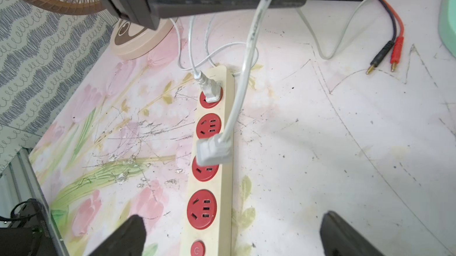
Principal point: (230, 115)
What is the position of the power strip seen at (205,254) relative to the gripper's fingertip point, as x, y, z in meters with camera axes x right, y down, z forward?
(-0.025, 0.081, 0.098)
Report the vector from the camera to the plug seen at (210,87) as three numbers in meters, with axes x right, y down, z forward.
(-0.024, -0.029, 0.249)
